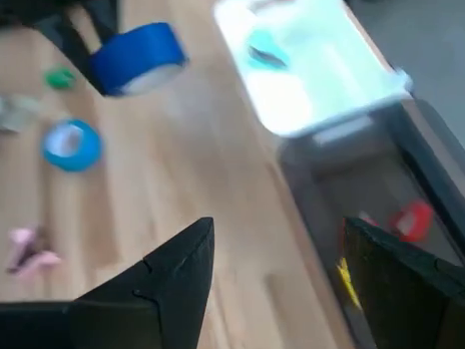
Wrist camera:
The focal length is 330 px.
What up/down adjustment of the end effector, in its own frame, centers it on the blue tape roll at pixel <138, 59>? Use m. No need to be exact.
Up: 0.05 metres
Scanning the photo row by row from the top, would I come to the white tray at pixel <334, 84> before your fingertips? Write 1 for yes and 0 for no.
1
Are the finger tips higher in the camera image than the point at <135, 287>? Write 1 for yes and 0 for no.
1
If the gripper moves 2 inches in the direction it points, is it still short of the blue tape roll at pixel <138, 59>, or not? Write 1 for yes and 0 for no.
1
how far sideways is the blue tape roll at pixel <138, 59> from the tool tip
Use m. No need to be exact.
Left: 0.08 metres
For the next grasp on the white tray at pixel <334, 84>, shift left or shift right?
Right
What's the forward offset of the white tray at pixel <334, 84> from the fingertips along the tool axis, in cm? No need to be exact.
30 centimetres
